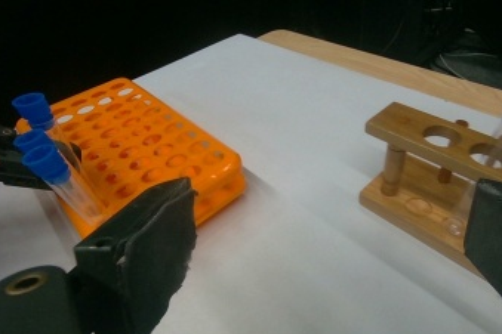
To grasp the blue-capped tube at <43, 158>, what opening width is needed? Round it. Around 0.02 metres across.
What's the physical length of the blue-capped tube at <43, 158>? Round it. I'd put the blue-capped tube at <43, 158> at 0.06 metres.
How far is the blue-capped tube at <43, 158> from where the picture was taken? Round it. 0.17 metres, roughly.
